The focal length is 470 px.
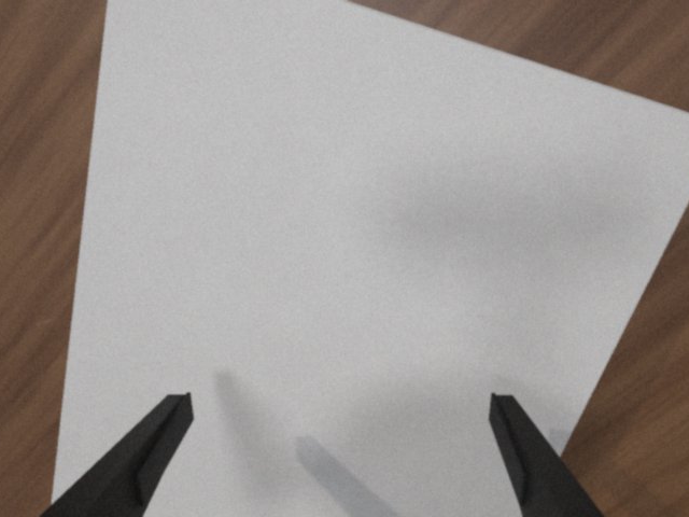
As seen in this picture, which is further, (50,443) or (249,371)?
(50,443)

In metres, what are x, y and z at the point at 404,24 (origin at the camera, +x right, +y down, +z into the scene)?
(0.018, -0.071, 0.143)

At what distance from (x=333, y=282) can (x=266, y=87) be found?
69 millimetres

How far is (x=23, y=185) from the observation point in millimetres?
199

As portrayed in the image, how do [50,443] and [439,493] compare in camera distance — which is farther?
[50,443]

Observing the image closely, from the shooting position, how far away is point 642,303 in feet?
0.602

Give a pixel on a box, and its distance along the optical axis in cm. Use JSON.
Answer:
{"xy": [352, 253], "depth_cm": 16.6}

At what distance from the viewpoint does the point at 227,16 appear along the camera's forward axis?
14.8 cm

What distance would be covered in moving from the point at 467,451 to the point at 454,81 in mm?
139

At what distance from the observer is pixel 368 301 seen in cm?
17.1

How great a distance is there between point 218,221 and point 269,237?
0.061ft

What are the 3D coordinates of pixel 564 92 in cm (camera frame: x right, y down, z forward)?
(6.9, -5.2, 14.3)

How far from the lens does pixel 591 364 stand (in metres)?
0.168

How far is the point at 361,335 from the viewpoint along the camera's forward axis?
0.175 m

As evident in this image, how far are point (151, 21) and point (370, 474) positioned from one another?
0.181 meters

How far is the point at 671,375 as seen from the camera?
191 mm

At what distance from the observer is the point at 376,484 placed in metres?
0.194
